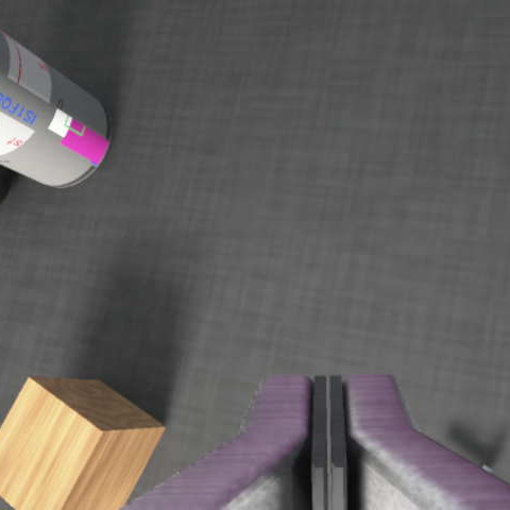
[request] Robot, is the block at (71, 446) under 19 inches from your finger tips?
A) Yes
B) No
[reply] A
[request] To line the tool tip up with the can at (44, 119), do you move up or down in the image?
A) up
B) down
[reply] A
[request] to reach point (361, 187) the gripper should move how much each direction in its frame
A) right 0.8 inches; up 0.0 inches; forward 9.0 inches
B) left 0.8 inches; up 0.0 inches; forward 9.0 inches
[reply] A
[request] How far in front of the end effector tip, along its axis, is the can at (44, 119)?
A) 5.7 inches
B) 3.3 inches
C) 9.8 inches
D) 1.9 inches
[reply] C
[request] Give me the fingertip distance to point (112, 498).
A) 4.5 inches
B) 9.9 inches
[reply] B
